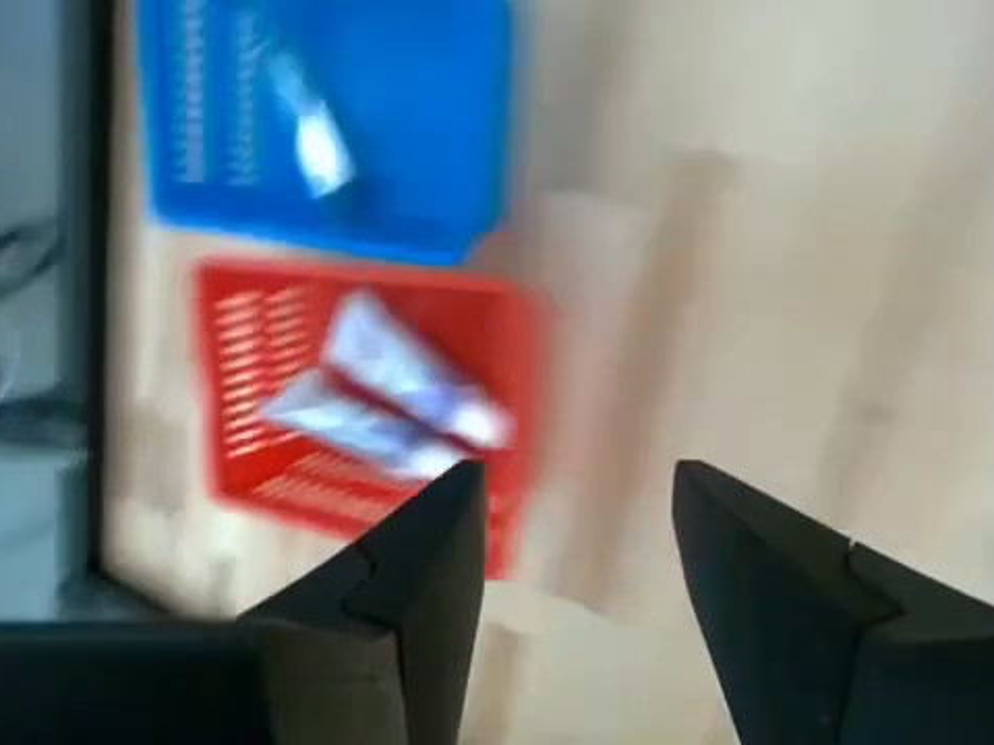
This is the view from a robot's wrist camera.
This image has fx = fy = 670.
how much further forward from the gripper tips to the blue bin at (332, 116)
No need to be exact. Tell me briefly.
Still 9 inches.
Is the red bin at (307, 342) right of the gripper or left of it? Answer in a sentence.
That's left.
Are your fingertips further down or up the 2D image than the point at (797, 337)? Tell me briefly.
The fingertips are further down in the 2D image.
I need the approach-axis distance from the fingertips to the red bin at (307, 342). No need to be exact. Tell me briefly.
Approx. 8 inches.
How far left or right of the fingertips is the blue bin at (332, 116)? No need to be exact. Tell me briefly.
Roughly 4 inches to the left.
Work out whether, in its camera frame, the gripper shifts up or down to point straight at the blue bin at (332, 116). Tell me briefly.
Up, as the camera sees it.
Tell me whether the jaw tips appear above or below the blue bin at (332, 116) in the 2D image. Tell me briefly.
The jaw tips appear below the blue bin at (332, 116) in the 2D image.
